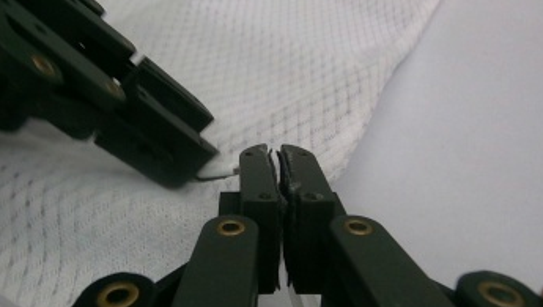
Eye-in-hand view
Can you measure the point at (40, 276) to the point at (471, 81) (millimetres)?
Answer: around 246 millimetres
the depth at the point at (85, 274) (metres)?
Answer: around 0.113 metres
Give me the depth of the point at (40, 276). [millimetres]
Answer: around 119 millimetres
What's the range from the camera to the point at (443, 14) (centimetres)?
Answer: around 26.4 centimetres
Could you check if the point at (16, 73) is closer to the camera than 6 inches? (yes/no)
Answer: yes
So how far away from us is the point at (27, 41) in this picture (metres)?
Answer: around 0.086 metres
